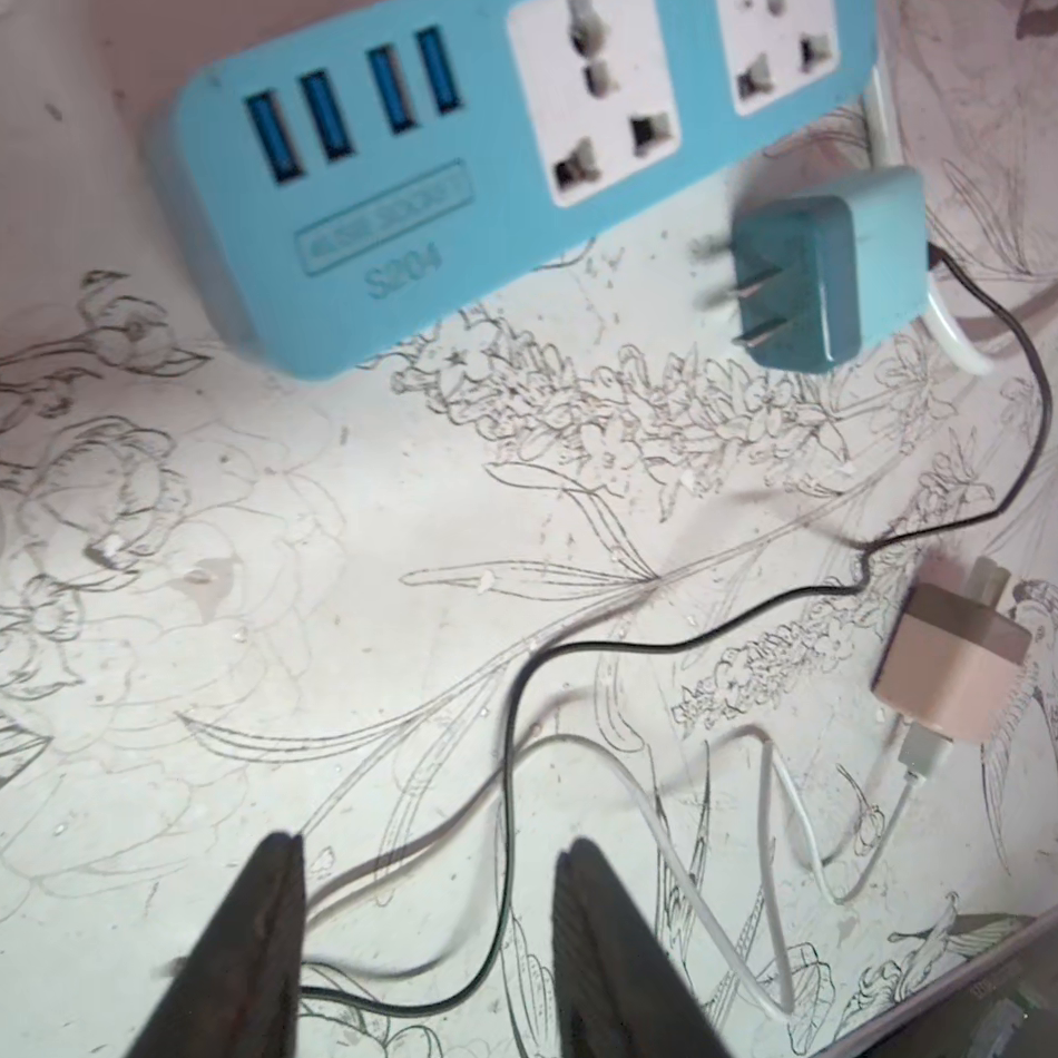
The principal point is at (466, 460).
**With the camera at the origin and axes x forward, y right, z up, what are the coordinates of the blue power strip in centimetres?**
(12.4, -1.2, 4.1)

